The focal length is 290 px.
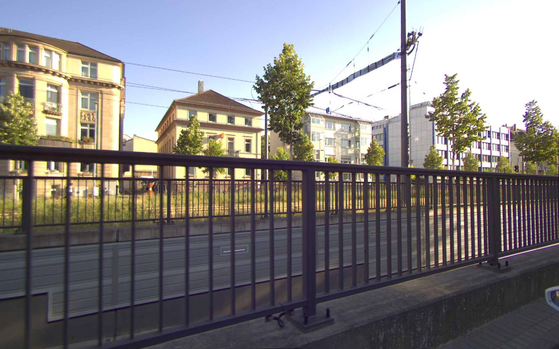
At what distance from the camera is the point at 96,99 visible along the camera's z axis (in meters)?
35.0

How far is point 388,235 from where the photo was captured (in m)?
9.91

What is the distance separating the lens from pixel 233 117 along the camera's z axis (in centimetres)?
4362

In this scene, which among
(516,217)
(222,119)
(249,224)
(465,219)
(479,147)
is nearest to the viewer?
(465,219)

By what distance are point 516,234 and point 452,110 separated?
12.7m

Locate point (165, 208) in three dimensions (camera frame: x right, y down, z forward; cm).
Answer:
(-398, 106, 983)

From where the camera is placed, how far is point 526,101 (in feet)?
66.1

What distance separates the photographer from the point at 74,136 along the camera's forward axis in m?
33.8

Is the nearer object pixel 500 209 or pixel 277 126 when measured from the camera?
pixel 500 209

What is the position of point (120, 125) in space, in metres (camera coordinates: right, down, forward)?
(-23.01, -7.05, 40.85)

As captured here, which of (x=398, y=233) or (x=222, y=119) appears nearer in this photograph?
(x=398, y=233)

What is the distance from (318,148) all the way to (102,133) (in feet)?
105

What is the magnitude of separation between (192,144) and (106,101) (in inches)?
846

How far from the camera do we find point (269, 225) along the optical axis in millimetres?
7572

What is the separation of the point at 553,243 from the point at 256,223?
18.5ft

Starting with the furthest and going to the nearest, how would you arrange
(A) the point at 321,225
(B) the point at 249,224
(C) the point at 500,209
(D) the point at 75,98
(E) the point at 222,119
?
(E) the point at 222,119 > (D) the point at 75,98 > (A) the point at 321,225 > (B) the point at 249,224 > (C) the point at 500,209

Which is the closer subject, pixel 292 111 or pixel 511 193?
pixel 511 193

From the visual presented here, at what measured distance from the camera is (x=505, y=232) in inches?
132

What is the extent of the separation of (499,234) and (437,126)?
13.6 metres

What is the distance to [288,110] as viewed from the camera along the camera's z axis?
9.53 meters

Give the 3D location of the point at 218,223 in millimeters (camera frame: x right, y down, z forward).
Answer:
(-1507, 1083, 6843)

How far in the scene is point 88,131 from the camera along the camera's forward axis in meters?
38.4

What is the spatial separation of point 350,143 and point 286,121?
47.7 metres
